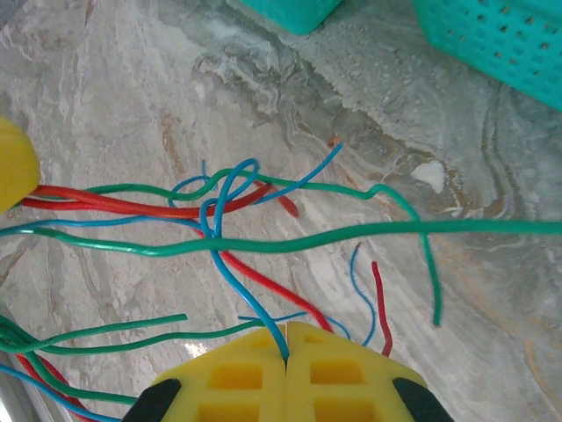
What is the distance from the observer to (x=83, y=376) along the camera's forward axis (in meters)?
0.25

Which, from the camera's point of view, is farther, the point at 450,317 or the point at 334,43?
the point at 334,43

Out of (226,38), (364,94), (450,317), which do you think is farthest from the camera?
(226,38)

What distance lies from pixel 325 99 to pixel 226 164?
89 mm

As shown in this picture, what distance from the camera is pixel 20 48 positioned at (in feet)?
1.32

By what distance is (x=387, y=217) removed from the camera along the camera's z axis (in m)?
0.22

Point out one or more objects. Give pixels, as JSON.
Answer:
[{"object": "cables", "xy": [308, 241]}]

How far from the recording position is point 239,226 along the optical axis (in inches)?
9.78

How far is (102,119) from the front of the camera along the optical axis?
325 millimetres

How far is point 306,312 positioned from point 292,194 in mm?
80

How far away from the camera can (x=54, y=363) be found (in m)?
0.26

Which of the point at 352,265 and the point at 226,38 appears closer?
the point at 352,265

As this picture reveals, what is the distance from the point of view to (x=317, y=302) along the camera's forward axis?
0.22 metres

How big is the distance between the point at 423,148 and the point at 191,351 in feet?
0.68

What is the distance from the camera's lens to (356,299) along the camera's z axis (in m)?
0.21

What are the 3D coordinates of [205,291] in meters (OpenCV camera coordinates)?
(-0.054, 0.056, 0.242)

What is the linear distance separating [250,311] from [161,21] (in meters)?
0.30

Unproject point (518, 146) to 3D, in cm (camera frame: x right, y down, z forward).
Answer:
(14.3, -3.9, 20.5)
